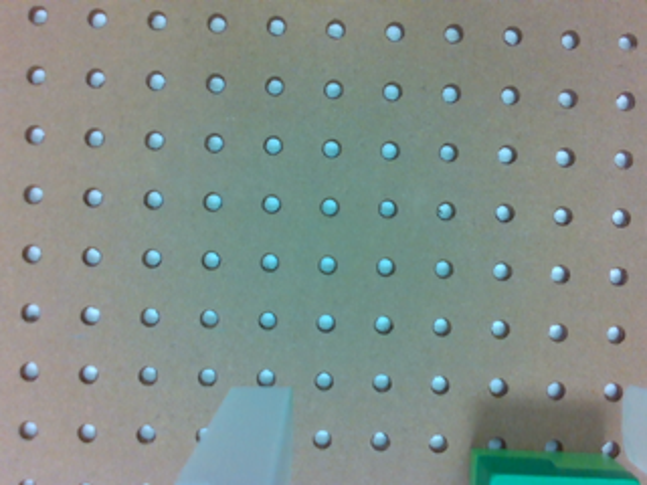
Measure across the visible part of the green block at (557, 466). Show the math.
Real size ~ 6.1 cm
Edge pixels: (470, 466), (621, 466)
Size in pixels = 621 - 470 = 151 px
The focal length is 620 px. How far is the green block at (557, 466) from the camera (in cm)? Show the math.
Depth = focal length * real size / size in pixels = 620 * 6.1 / 151 = 25.0 cm
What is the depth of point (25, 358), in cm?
26.9
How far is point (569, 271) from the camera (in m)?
0.273
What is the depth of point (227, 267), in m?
0.270
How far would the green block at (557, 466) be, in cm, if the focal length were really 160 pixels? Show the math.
Depth = focal length * real size / size in pixels = 160 * 6.1 / 151 = 6.5 cm
